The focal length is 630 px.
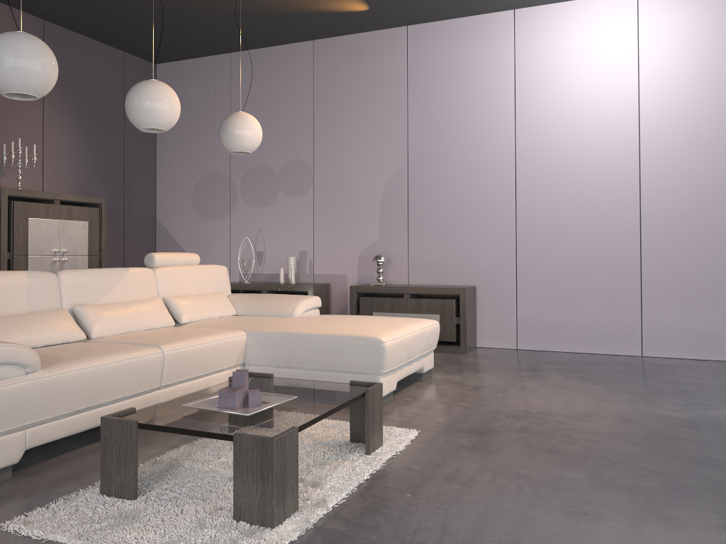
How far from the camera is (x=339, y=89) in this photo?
20.4ft

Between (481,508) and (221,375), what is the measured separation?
1.89 meters

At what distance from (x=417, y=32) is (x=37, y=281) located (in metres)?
4.08

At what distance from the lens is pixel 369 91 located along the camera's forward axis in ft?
20.0

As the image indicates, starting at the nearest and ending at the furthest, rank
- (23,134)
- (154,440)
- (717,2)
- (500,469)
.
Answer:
(500,469)
(154,440)
(717,2)
(23,134)

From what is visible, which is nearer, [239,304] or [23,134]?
[239,304]

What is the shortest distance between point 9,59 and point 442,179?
3.82m

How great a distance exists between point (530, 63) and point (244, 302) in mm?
3205

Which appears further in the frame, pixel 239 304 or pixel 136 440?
pixel 239 304

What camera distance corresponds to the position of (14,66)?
8.87ft

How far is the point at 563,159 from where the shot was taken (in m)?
5.37

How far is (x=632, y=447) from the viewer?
2.73 metres

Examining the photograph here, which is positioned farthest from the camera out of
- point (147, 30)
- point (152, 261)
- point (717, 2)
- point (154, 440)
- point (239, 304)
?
point (147, 30)

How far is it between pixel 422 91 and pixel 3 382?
4.47m

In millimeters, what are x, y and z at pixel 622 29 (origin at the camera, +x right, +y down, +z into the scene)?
(2150, -1753, 5197)

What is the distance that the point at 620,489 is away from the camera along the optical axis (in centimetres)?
225

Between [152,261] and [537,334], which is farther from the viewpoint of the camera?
[537,334]

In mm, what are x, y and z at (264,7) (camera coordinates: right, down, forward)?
(-864, -2043, 5487)

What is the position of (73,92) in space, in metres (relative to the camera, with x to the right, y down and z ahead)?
(-2.79, -1.43, 6.05)

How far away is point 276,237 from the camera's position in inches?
255

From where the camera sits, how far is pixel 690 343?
4964 millimetres

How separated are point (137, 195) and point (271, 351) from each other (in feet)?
12.7

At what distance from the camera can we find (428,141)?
230 inches
